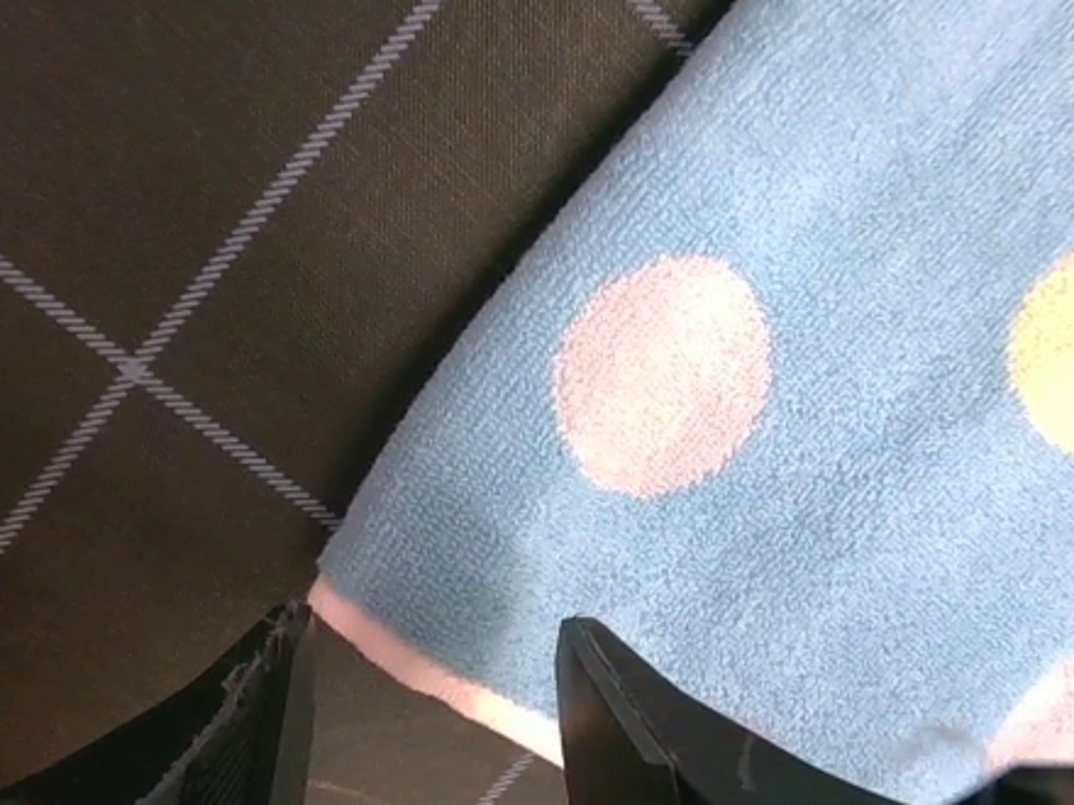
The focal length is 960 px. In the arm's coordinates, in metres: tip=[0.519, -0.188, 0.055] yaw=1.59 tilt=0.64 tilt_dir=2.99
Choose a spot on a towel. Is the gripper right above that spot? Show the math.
Towel: at (840, 406)
Spot straight below the gripper: (423, 591)
Gap right in the picture ≈ 0.080 m
Gap up in the picture ≈ 0.029 m
Picture right, in the arm's axes = (cos(yaw), sin(yaw)) = (cos(1.59), sin(1.59)) = (-0.019, 1.000)
Picture up, in the arm's axes = (-sin(yaw), cos(yaw)) = (-1.000, -0.019)
Move = gap right × picture right + gap up × picture up = 0.080 × (-0.019, 1.000) + 0.029 × (-1.000, -0.019) = (-0.031, 0.079) m
Goal = tip + move = (0.519, -0.188) + (-0.031, 0.079) = (0.488, -0.109) m
Length of the move = √((-0.031)² + 0.079²) = 0.085 m
Lined up (within 0.02 m)? 0.085 ≥ 0.02, so no
